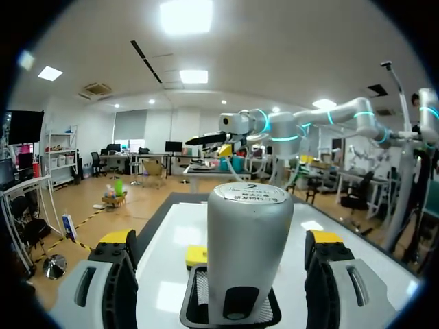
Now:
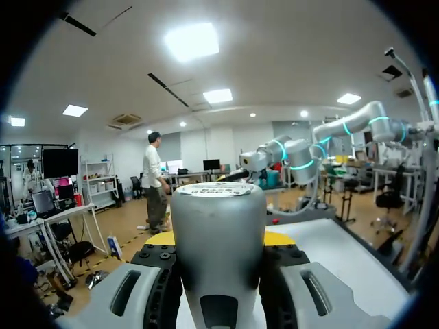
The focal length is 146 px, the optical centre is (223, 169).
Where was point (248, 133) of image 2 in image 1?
[216, 120]
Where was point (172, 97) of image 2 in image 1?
[148, 71]
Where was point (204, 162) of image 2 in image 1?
[167, 143]
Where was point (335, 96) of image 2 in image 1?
[312, 98]
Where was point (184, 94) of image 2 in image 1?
[161, 70]
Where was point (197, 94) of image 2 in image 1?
[173, 71]
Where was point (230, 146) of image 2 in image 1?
[195, 130]
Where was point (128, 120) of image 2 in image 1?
[99, 90]
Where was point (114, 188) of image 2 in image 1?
[74, 163]
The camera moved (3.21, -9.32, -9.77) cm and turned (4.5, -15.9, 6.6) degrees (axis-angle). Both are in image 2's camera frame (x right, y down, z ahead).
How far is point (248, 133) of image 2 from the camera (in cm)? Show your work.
Same point in image 1: (216, 120)
Lens distortion: small
Without the rotation = (216, 120) rotated by (-4.5, 15.9, -6.6) degrees = (252, 130)
Disparity in x = 252 - 248 = 4 px, too small to triangulate
Depth by eye ≈ 502.2 cm
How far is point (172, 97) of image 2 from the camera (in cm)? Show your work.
Same point in image 1: (148, 71)
Lens distortion: too large to triangulate
Depth by eye ≈ 282.3 cm
